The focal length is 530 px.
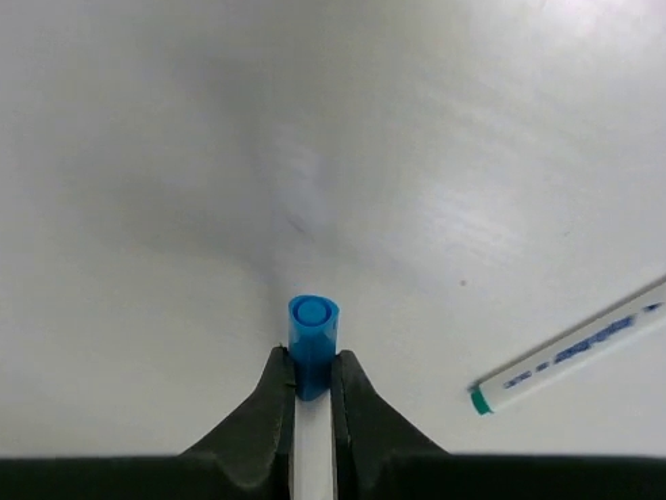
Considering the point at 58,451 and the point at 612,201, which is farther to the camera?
the point at 58,451

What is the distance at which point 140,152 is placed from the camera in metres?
0.177

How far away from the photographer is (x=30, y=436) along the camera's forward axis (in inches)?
10.93

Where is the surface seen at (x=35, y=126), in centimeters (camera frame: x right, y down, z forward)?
(-9.8, -4.0, 17.5)

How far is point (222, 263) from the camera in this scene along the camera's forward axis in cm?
20.0

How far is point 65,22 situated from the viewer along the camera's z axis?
156 mm

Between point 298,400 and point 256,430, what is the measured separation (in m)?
0.047

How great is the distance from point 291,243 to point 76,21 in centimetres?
9.5

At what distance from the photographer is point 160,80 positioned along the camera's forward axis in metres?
0.163

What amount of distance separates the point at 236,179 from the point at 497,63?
0.289 feet

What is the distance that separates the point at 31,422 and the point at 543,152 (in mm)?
273

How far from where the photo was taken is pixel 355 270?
197mm

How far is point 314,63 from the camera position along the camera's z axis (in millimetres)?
157

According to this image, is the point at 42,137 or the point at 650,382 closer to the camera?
the point at 42,137

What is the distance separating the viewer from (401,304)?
0.204 metres

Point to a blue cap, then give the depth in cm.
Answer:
[312,323], 11.9 cm

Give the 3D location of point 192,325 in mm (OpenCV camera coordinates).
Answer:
(-58, 32, 220)

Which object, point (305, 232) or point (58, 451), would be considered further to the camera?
point (58, 451)
